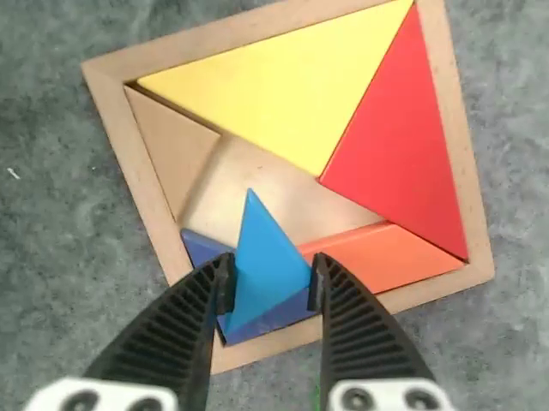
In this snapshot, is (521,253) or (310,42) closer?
(310,42)

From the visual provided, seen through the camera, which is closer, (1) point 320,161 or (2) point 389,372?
(2) point 389,372

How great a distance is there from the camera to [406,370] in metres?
0.08

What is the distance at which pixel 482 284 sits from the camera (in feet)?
0.54

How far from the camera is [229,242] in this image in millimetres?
144

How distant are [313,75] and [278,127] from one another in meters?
0.02

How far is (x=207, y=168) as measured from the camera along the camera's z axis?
0.446 ft

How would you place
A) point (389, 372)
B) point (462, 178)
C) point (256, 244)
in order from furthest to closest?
point (462, 178)
point (256, 244)
point (389, 372)

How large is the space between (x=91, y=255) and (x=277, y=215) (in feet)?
0.23

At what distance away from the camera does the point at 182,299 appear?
10.0cm

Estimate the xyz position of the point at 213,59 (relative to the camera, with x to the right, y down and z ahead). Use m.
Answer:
(-0.023, -0.048, 0.126)

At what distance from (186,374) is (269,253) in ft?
0.15

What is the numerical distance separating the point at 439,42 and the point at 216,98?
0.257ft

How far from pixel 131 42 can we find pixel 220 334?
4.24 inches

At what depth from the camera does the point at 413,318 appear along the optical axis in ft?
0.54

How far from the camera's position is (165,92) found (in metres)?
0.13

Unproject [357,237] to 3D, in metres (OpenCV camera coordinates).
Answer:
(0.028, 0.012, 0.145)

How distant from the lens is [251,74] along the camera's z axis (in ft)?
0.42

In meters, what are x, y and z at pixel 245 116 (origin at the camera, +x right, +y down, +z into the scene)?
(-0.013, -0.030, 0.130)

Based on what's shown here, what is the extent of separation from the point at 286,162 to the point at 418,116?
4.9 centimetres

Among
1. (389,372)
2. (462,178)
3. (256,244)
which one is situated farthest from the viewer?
(462,178)

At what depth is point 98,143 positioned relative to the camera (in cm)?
13.5
